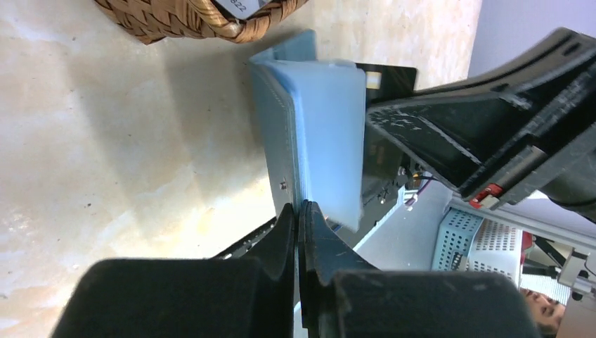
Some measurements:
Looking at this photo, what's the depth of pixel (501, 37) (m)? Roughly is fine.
about 0.62 meters
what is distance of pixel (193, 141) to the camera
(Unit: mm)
about 188 millimeters
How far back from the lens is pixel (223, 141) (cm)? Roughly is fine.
about 20 centimeters
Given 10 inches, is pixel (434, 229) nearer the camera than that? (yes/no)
no
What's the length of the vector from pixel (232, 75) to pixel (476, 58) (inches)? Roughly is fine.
about 26 inches
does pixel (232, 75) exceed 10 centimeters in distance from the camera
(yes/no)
yes
